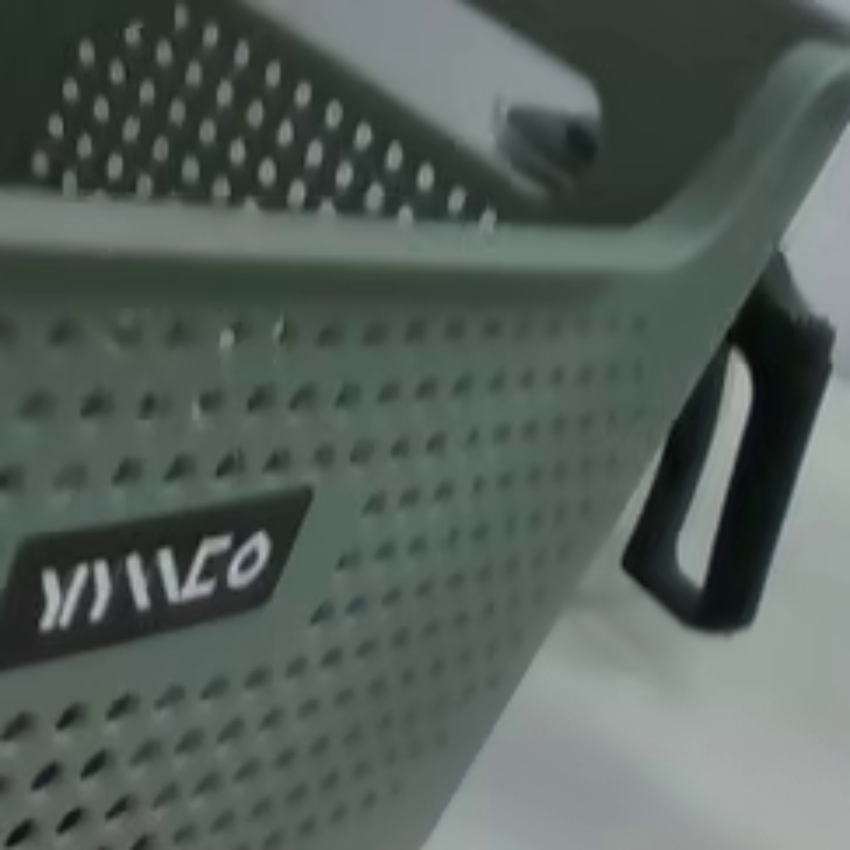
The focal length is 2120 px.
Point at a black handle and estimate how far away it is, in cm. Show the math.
Location: (774, 334)
Edge pixels: (678, 618), (791, 280)
Size in the image = √((791 − 678)² + (618 − 280)²) = 356 px
Real size ≈ 9.9 cm
Depth = focal length × real size / size in the image = 2120 × 9.9 / 356 = 59.0 cm
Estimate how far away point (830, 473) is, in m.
0.842
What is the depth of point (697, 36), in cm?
43.7
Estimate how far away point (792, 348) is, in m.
0.560
